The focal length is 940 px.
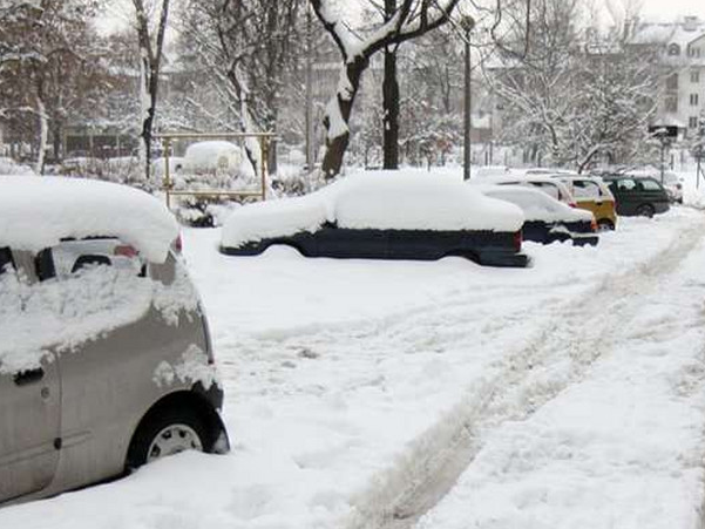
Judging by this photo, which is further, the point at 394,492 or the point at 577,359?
the point at 577,359

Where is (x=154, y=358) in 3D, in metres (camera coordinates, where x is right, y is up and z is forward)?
(-1.16, -0.55, 5.62)

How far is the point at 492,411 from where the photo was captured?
7629mm

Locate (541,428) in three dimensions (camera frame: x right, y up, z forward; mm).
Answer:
(1432, -1244, 7050)

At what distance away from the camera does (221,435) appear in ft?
20.3

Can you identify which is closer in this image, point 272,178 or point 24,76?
point 272,178

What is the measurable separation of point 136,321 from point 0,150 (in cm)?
3266

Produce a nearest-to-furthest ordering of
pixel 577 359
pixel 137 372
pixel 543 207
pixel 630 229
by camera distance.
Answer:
pixel 137 372
pixel 577 359
pixel 543 207
pixel 630 229

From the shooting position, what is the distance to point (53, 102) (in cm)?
4290

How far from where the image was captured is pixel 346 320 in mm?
11345

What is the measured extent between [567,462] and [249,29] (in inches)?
966

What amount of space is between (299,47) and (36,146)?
27.9 m

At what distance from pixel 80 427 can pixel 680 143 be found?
2875 inches

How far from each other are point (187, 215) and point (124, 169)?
6917mm

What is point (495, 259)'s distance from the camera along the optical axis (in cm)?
1522

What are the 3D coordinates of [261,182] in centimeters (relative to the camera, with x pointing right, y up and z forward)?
(-241, 218, 2516)

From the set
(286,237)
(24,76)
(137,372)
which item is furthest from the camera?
(24,76)

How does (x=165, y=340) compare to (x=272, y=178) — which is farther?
(x=272, y=178)

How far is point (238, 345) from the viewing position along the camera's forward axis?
1013cm

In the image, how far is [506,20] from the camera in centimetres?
2717

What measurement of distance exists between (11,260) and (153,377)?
107cm

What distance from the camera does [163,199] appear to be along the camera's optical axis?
23835 millimetres

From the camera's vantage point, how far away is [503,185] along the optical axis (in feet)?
66.2
